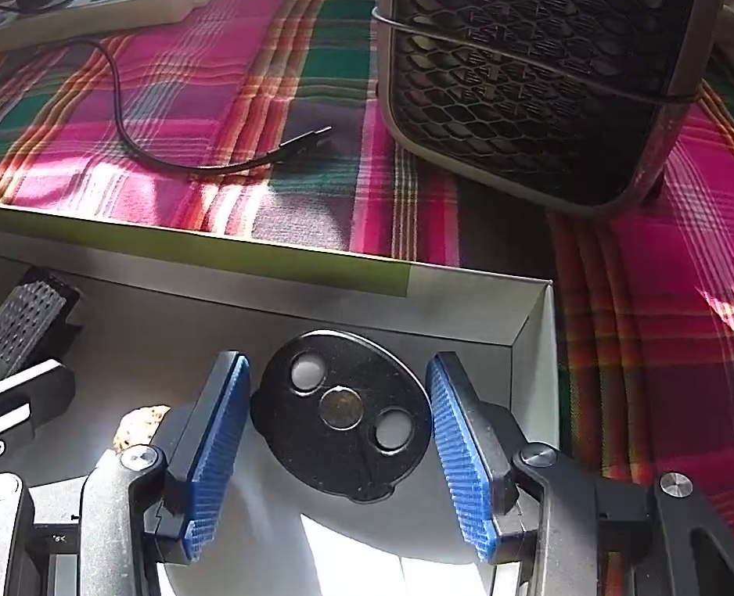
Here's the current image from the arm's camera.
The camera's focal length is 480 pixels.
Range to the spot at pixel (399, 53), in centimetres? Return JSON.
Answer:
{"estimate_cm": 15}
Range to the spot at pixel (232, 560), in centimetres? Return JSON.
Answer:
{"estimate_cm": 11}
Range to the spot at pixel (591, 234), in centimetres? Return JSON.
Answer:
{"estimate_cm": 17}
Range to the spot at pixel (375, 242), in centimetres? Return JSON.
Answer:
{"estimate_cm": 17}
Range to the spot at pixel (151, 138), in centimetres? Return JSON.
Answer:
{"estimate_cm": 20}
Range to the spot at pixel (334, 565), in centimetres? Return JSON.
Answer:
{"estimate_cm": 11}
